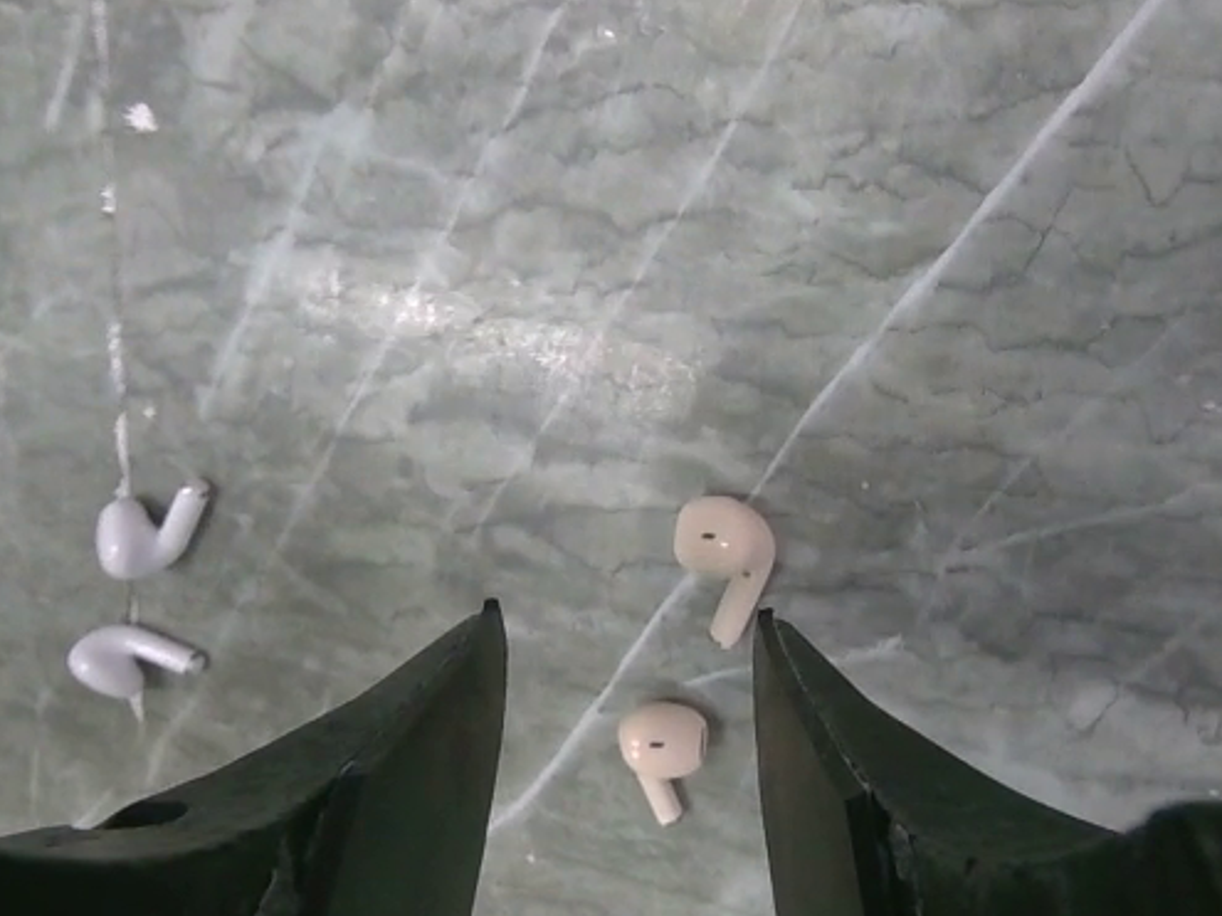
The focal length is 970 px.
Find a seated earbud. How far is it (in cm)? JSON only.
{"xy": [102, 660], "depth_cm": 23.5}
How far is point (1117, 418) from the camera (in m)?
0.158
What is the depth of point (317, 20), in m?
0.171
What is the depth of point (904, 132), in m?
0.151
